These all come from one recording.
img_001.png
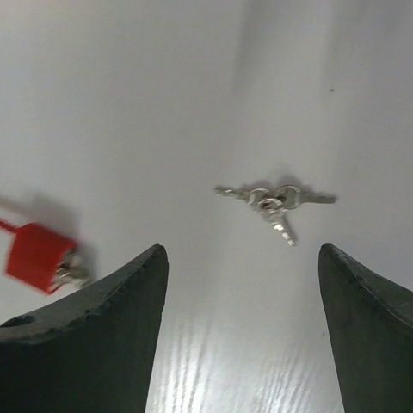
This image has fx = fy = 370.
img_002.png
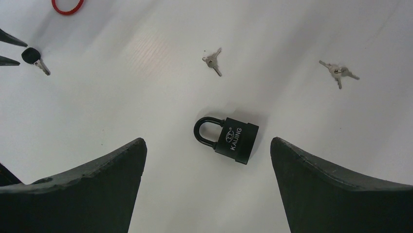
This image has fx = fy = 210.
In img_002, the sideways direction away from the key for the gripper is right.
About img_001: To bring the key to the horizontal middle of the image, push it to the left.
